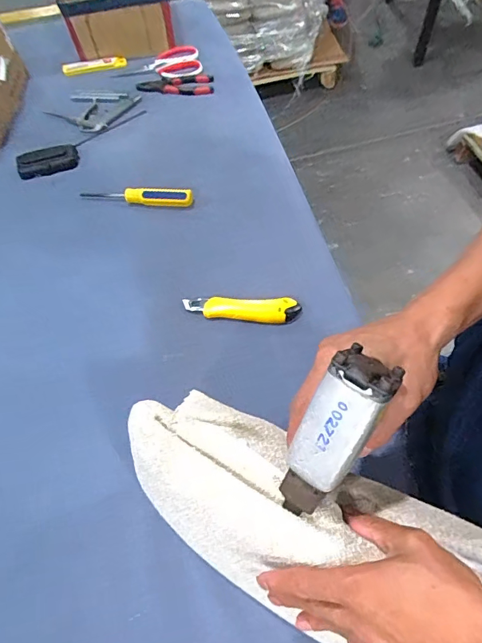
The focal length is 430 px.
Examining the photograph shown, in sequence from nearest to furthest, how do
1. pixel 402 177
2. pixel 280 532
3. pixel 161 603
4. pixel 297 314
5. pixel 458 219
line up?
pixel 280 532
pixel 161 603
pixel 297 314
pixel 458 219
pixel 402 177

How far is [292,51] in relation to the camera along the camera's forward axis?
70.01 inches

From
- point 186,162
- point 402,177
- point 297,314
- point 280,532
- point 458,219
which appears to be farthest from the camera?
point 402,177

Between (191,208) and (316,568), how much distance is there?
0.579m

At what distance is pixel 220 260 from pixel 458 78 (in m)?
1.969

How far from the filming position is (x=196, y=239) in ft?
2.370

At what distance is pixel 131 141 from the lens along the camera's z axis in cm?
81.7

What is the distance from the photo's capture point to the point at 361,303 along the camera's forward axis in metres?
1.457

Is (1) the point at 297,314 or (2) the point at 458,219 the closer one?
(1) the point at 297,314

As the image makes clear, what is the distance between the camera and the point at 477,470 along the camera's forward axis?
1.106 ft

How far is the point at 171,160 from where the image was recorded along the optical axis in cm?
81.1

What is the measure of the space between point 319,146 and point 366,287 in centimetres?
73.8

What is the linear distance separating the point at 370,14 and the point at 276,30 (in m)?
0.933

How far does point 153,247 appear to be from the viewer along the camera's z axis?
27.84 inches

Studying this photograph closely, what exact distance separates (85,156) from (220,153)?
10.02 inches

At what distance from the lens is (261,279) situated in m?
0.758

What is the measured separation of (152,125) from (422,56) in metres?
1.751

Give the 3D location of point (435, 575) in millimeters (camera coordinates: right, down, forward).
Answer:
(119, 155, 262)

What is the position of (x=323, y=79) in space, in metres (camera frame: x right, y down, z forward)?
(0.374, -1.100, 1.953)

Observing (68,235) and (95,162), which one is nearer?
(68,235)

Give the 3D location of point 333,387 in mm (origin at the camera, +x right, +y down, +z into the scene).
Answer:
(59, 41, 272)

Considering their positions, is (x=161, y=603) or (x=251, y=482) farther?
(x=161, y=603)

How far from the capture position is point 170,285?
69.6cm
